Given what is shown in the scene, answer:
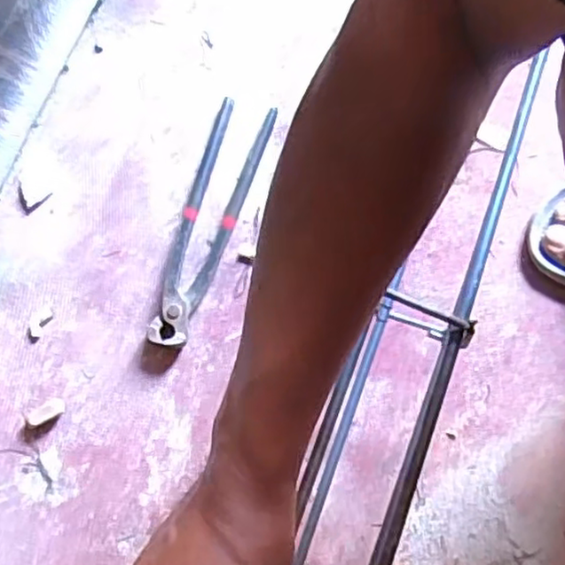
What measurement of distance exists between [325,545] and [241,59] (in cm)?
43.0

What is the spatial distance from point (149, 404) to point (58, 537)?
126 millimetres

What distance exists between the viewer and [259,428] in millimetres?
330

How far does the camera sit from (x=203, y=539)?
320mm

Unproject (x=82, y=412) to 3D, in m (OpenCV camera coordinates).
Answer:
(-0.166, 0.108, 0.561)

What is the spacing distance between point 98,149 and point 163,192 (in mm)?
74

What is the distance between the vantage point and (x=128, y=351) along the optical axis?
0.57 meters

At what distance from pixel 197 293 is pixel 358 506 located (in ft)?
0.72

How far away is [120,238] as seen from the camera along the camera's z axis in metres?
0.59

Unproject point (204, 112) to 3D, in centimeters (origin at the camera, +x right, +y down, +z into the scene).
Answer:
(-7.1, -15.5, 60.5)

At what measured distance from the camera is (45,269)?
58.1cm

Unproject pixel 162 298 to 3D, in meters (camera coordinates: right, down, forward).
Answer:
(-0.099, 0.013, 0.556)

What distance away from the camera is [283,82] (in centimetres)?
61.2

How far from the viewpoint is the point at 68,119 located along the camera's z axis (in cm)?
60.7

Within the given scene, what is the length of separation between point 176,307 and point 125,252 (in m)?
0.07

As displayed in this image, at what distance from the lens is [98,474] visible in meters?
0.56

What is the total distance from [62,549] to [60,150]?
1.114 ft

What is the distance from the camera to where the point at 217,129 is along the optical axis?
22.78 inches
